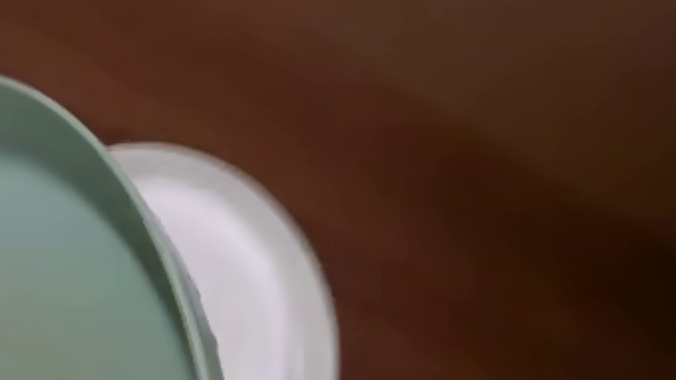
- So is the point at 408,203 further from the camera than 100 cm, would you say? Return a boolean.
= False
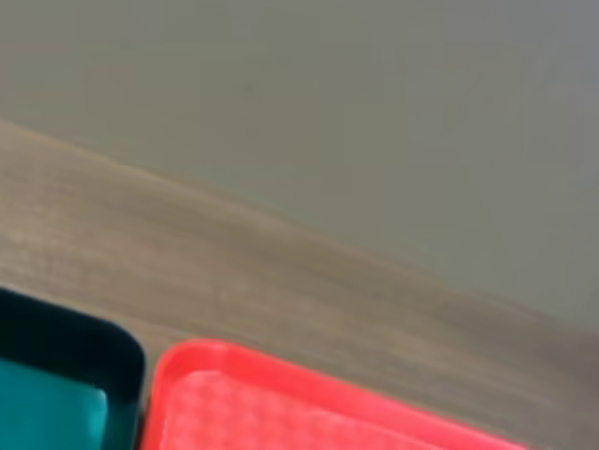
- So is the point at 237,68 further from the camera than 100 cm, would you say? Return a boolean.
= False
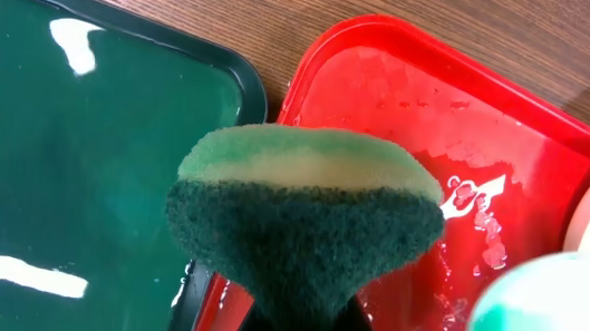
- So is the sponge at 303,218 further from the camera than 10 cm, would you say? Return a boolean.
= False
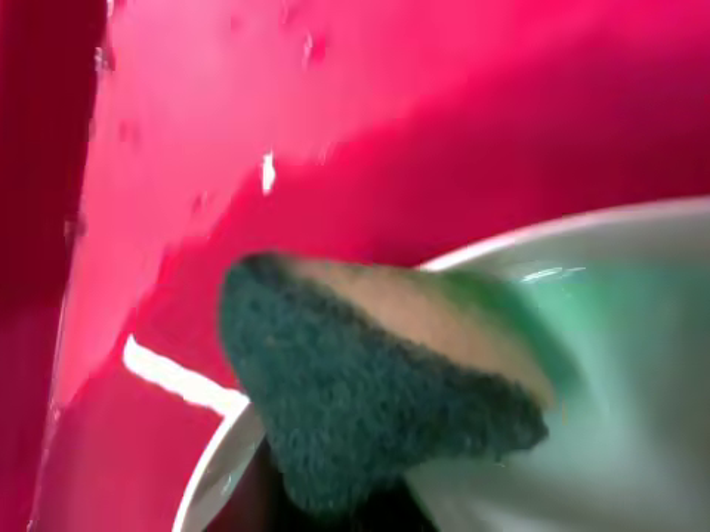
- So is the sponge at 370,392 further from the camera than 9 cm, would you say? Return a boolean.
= False
